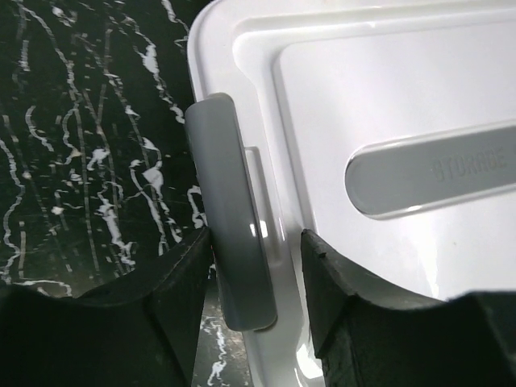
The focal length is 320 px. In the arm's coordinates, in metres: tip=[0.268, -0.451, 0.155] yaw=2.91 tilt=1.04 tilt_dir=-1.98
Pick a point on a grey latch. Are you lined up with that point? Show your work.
Grey latch: pixel (247, 301)
Where the gripper would land if lowered vertically: (255, 237)
Error right in the image ≈ -0.007 m
Error up in the image ≈ -0.027 m
Image right, in the arm's axes = (cos(yaw), sin(yaw)) = (cos(2.91), sin(2.91)) = (-0.973, 0.230)
Image up, in the arm's axes = (-sin(yaw), cos(yaw)) = (-0.230, -0.973)
Move = error right × image right + error up × image up = -0.007 × (-0.973, 0.230) + (-0.027) × (-0.230, -0.973) = (0.013, 0.025) m
Goal = tip + move = (0.268, -0.451) + (0.013, 0.025) = (0.281, -0.426) m
Distance to move = √(0.013² + 0.025²) = 0.028 m
Lined up (within 0.02 m)? 0.028 ≥ 0.02, so no
